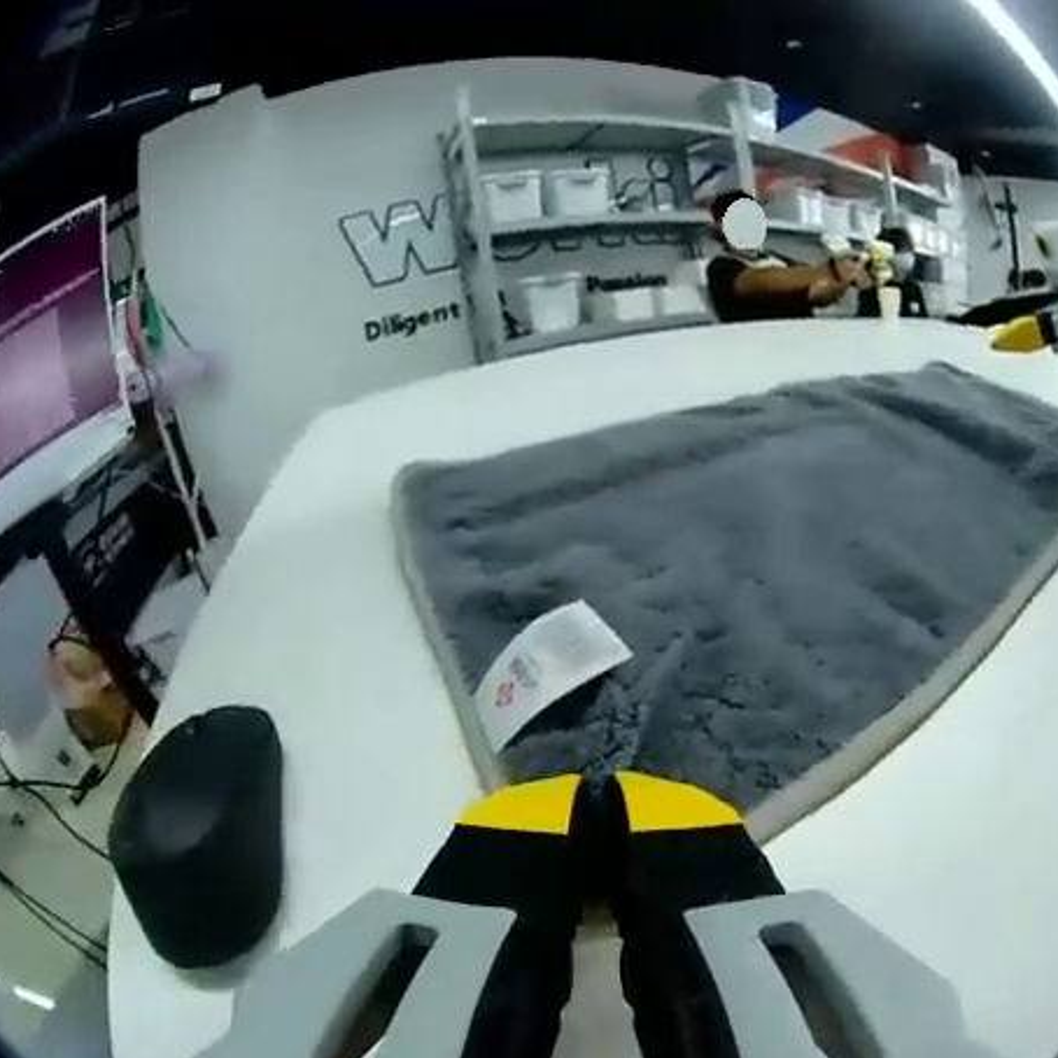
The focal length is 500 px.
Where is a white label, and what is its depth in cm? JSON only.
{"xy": [567, 646], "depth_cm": 14.9}
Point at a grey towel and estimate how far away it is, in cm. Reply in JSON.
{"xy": [809, 558], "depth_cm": 19.1}
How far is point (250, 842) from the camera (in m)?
0.094
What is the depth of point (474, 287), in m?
2.316
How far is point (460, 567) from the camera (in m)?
0.228
